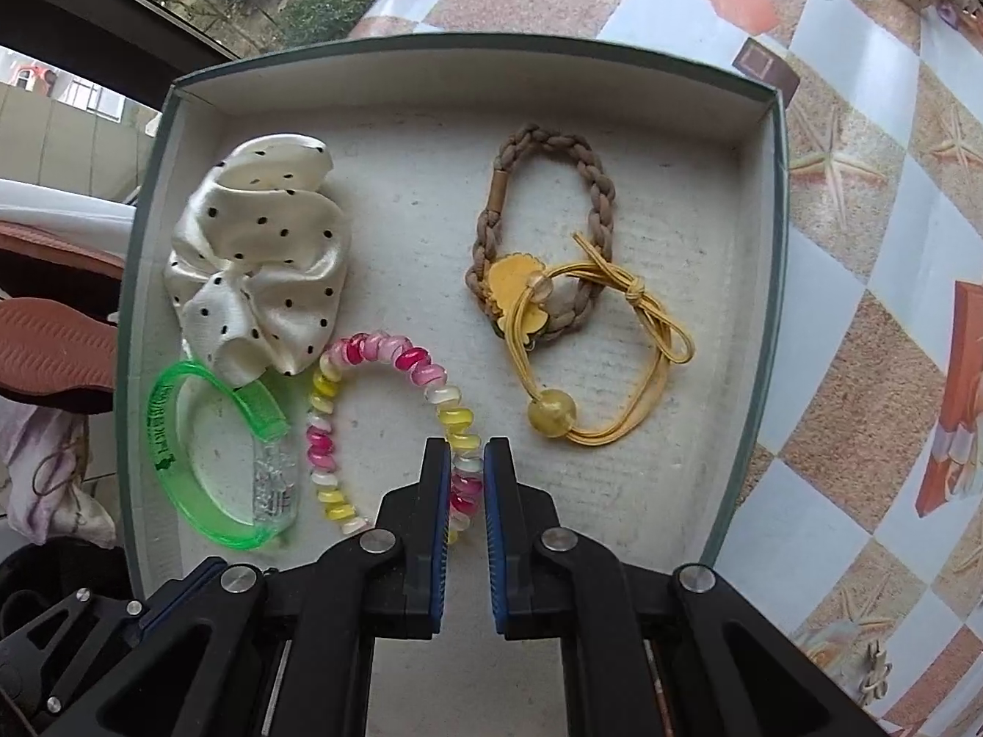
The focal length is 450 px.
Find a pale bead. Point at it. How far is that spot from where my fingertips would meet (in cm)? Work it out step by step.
Where the fingertips would meet: pixel (466, 464), depth: about 12.9 cm
Pale bead: pixel (554, 410), depth: about 12.0 cm
Ahead = object depth - fingertip depth = 12.0 - 12.9 = -0.9 cm
Right of the fingertips: about 2.4 cm
Down from the fingertips: about -1.7 cm
Straight-line distance = sqrt(ahead^2 + right^2 + down^2) = sqrt((-0.9)^2 + 2.4^2 + (-1.7)^2) = 3.1 cm
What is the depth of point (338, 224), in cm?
12.4
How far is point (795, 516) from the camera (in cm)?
11.4
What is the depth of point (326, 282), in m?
0.14
